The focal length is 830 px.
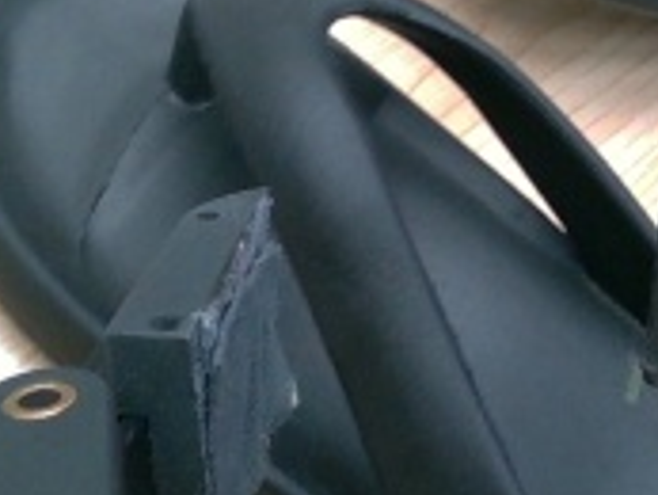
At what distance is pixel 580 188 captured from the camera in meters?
0.191

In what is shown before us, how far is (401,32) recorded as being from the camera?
0.646 ft

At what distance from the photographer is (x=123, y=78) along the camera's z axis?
21.4 cm

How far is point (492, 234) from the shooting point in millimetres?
206

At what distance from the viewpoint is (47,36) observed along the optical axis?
213 mm

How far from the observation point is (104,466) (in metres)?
0.066

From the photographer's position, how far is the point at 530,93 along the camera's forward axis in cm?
18.5

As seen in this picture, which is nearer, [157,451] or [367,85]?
[157,451]

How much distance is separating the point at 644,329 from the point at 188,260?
5.75 inches

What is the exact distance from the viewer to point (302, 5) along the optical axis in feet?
0.593

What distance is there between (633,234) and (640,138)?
98mm

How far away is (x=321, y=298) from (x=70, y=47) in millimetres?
103

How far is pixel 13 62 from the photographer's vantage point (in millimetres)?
206

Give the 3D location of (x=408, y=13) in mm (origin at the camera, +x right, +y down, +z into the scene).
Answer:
(18, -53, 186)

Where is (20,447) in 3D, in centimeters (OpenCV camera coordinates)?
(-2.5, 1.6, 6.8)

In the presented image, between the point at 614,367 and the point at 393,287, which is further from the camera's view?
the point at 614,367

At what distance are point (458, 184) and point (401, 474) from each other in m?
0.083

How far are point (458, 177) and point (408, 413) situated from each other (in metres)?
0.079

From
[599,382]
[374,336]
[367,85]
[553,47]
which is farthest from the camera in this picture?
[553,47]

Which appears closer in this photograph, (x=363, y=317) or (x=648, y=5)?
(x=363, y=317)

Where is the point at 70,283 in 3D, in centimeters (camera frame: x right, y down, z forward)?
(-5.4, 0.8, 17.9)

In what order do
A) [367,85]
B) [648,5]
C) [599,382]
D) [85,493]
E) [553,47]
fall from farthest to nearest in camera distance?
[553,47] > [648,5] > [367,85] > [599,382] > [85,493]
